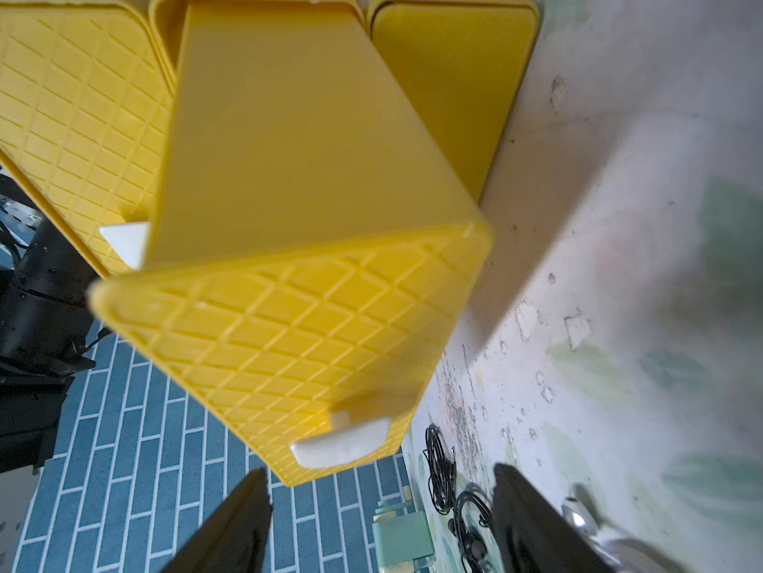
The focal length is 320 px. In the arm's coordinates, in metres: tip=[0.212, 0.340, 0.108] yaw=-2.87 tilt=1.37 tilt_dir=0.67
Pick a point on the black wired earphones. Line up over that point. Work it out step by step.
Black wired earphones: at (441, 466)
Where the gripper would land: (665, 409)
Error right in the picture ≈ -0.055 m
Error up in the picture ≈ -0.253 m
Picture right, in the arm's axes = (cos(yaw), sin(yaw)) = (cos(-2.87), sin(-2.87)) = (-0.963, -0.268)
Picture up, in the arm's axes = (-sin(yaw), cos(yaw)) = (0.268, -0.963)
Move = error right × picture right + error up × picture up = -0.055 × (-0.963, -0.268) + (-0.253) × (0.268, -0.963) = (-0.015, 0.258) m
New position = tip + move = (0.212, 0.340) + (-0.015, 0.258) = (0.197, 0.598) m
Distance to move = √((-0.015)² + 0.258²) = 0.258 m
Already lined up (within 0.02 m)? 0.258 ≥ 0.02, so no
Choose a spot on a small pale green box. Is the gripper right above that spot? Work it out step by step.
Small pale green box: at (403, 540)
Where the gripper would land: (665, 409)
Error right in the picture ≈ -0.023 m
Error up in the picture ≈ -0.443 m
Picture right, in the arm's axes = (cos(yaw), sin(yaw)) = (cos(-2.87), sin(-2.87)) = (-0.963, -0.268)
Picture up, in the arm's axes = (-sin(yaw), cos(yaw)) = (0.268, -0.963)
Move = error right × picture right + error up × picture up = -0.023 × (-0.963, -0.268) + (-0.443) × (0.268, -0.963) = (-0.097, 0.433) m
New position = tip + move = (0.212, 0.340) + (-0.097, 0.433) = (0.115, 0.773) m
Distance to move = √((-0.097)² + 0.433²) = 0.444 m
Lined up (within 0.02 m)? 0.444 ≥ 0.02, so no
